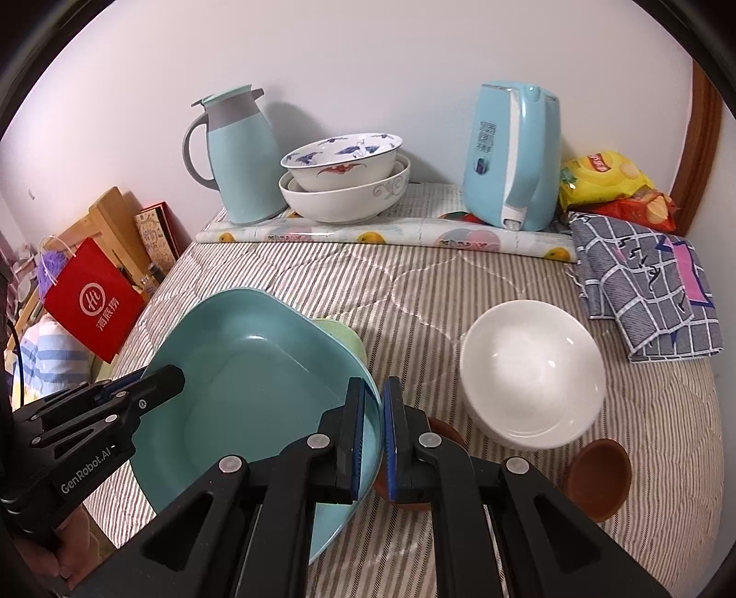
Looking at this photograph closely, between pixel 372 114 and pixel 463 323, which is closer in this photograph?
pixel 463 323

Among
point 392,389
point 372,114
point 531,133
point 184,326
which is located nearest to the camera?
point 392,389

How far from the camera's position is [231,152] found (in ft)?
1.140

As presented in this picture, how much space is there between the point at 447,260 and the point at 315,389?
255 mm

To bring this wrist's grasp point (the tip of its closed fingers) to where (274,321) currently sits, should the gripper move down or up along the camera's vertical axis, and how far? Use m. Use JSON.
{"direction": "up", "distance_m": 0.032}

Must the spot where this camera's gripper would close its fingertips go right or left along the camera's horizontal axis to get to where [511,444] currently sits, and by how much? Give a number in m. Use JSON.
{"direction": "right", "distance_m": 0.088}

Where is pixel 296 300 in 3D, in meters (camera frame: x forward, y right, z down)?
(0.328, -0.092, -0.017)

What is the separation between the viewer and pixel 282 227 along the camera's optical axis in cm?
39.3

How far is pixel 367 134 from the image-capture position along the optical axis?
41.2cm

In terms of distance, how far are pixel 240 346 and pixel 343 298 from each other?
173 millimetres

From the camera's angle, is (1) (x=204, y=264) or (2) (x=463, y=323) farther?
(1) (x=204, y=264)

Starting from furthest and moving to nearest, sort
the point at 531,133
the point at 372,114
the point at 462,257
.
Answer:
the point at 372,114, the point at 462,257, the point at 531,133

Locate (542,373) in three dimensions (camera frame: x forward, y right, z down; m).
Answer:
(0.214, 0.149, 0.052)

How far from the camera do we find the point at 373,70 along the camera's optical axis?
0.329 meters

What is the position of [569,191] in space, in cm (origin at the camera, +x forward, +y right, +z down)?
(31.8, 29.0, -18.2)

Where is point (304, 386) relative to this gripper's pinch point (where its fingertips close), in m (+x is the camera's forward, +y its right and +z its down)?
(0.014, -0.038, 0.002)

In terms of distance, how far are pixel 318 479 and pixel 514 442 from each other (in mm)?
138

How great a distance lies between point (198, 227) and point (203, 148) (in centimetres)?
25.6

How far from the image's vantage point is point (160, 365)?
136 mm

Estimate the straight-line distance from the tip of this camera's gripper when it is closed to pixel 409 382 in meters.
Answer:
0.127

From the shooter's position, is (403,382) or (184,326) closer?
(184,326)

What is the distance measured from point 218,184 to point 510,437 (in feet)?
1.697

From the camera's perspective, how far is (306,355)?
0.475 ft

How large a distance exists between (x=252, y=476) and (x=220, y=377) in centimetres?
10.6

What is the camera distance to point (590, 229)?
251mm

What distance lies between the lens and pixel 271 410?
0.462ft

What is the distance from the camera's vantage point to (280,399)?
0.468 feet
